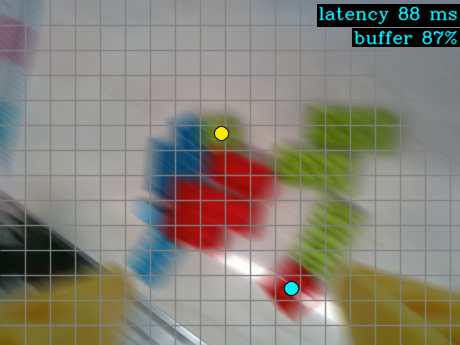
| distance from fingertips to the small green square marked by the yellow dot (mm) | 201 |
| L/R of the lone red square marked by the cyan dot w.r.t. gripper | right |
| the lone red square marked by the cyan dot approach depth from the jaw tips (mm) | 98 |
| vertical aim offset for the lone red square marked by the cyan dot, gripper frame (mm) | down 114 |
